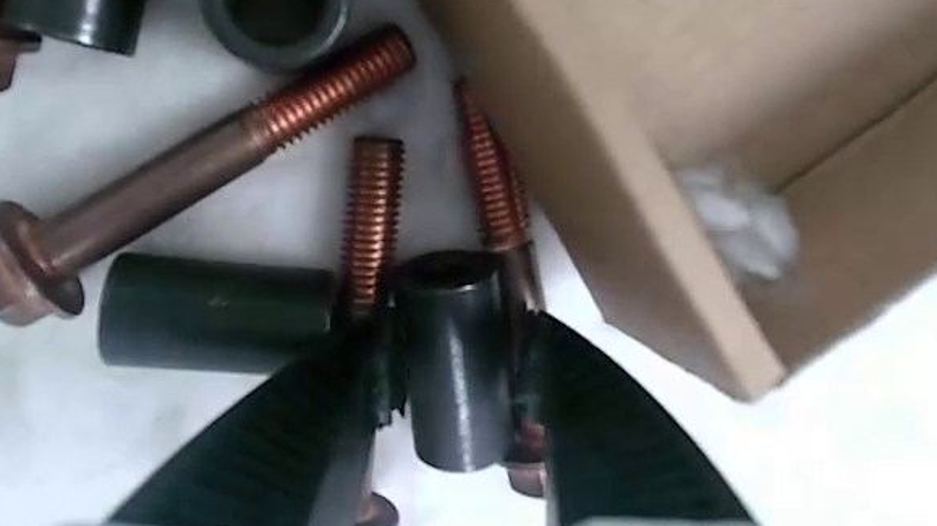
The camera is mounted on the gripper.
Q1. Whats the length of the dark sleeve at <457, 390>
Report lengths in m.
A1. Judging from the image, the dark sleeve at <457, 390> is about 0.036 meters long.

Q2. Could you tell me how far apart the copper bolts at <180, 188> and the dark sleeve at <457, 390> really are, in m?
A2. Measured in 3D, the distance from the copper bolts at <180, 188> to the dark sleeve at <457, 390> is 0.052 meters.

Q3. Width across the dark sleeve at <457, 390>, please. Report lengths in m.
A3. From the image, the width of the dark sleeve at <457, 390> is estimated at 0.017 meters.

